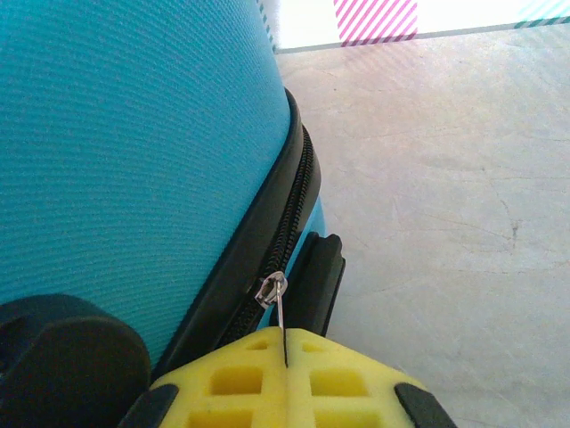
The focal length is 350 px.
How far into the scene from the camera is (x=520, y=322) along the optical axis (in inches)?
6.74

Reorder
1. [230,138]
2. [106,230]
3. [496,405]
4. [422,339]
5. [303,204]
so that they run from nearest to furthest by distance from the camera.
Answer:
[106,230]
[230,138]
[303,204]
[496,405]
[422,339]

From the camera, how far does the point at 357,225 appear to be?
0.239m

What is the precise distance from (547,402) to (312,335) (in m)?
0.135

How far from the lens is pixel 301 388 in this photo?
0.206 ft

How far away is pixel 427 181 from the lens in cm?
24.4

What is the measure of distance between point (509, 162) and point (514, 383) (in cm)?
14.3

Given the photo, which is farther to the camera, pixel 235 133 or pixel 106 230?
pixel 235 133

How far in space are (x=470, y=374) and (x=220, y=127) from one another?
0.163m

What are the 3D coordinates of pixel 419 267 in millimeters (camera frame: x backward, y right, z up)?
(-206, 82, -31)

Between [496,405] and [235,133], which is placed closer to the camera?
[235,133]

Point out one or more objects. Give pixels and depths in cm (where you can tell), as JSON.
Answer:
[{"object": "black wheel", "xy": [67, 358], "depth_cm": 5.5}, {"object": "silver slider", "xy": [272, 289], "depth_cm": 10.3}, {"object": "black zipper band", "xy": [285, 215]}]

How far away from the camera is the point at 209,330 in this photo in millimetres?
88

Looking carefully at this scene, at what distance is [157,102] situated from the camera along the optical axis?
0.068 metres

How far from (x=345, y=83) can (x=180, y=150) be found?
316 mm

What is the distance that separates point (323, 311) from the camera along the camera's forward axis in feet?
0.400

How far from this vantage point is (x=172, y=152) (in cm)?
7.3

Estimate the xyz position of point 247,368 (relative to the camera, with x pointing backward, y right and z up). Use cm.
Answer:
(-7.1, -0.7, -3.1)
